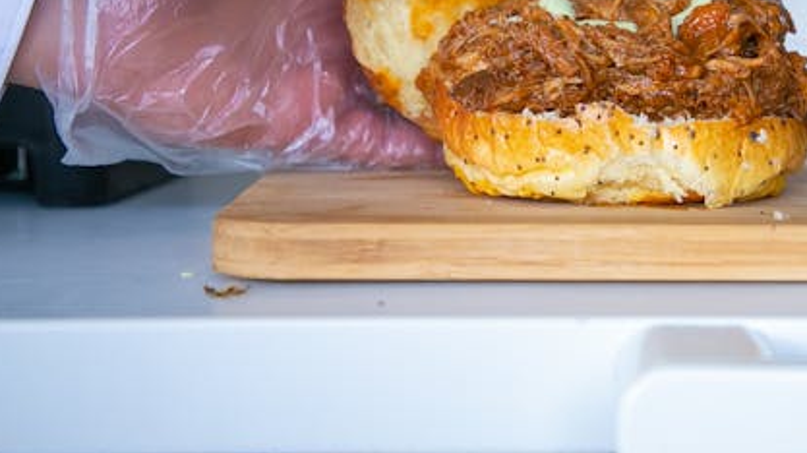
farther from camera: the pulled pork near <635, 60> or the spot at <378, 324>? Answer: The pulled pork near <635, 60>.
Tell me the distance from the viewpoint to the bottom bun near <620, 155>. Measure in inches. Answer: 18.1 inches.
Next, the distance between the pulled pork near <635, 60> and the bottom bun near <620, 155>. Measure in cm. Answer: 2.5 centimetres.
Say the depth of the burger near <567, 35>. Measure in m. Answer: 0.469 metres.
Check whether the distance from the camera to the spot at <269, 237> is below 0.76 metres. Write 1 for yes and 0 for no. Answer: 1
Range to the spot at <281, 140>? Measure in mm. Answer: 522 millimetres.
